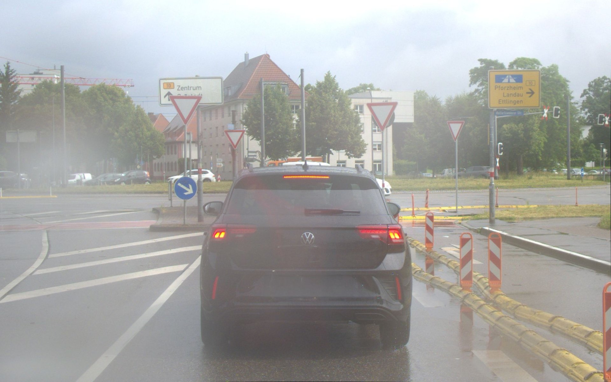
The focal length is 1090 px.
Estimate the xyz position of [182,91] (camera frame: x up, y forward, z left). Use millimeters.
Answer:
(2715, 31205, 3469)

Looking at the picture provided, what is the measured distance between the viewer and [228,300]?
850cm

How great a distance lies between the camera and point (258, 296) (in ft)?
27.9

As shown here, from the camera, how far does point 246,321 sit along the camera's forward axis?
337 inches

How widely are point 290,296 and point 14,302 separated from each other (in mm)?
5605

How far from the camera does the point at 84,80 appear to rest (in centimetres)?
3075

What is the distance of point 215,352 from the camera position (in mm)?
8598

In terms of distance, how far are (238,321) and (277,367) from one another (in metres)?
0.48

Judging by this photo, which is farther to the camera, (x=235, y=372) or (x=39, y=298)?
(x=39, y=298)

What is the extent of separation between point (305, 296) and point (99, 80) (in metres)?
23.4

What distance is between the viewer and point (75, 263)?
18382 mm

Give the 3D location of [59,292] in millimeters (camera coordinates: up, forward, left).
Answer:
(-1323, 13765, 3072)

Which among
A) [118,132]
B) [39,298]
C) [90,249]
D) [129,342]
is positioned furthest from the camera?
[118,132]

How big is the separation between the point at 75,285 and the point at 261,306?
6.75 m

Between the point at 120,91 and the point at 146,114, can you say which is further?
the point at 120,91

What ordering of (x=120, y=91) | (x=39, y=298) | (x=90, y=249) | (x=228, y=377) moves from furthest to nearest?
(x=120, y=91) > (x=90, y=249) > (x=39, y=298) > (x=228, y=377)

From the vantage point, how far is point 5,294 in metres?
13.7

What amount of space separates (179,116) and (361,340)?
19184 mm

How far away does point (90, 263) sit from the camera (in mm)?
18220

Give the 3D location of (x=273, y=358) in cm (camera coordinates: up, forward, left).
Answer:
(-133, 851, 23)

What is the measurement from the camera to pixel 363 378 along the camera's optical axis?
27.4ft

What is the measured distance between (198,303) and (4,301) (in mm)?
5209

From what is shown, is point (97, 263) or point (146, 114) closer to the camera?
point (97, 263)
